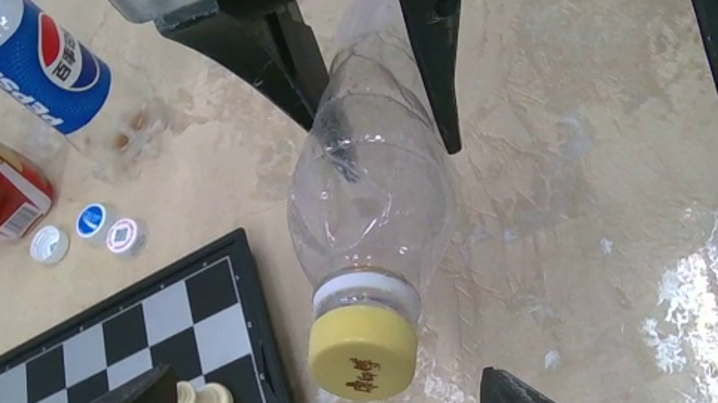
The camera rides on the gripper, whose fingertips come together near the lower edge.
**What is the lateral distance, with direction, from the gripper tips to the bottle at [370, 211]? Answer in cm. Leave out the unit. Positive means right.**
1.2

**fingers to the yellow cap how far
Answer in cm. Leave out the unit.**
1.4

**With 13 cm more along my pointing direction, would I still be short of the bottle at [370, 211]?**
No.

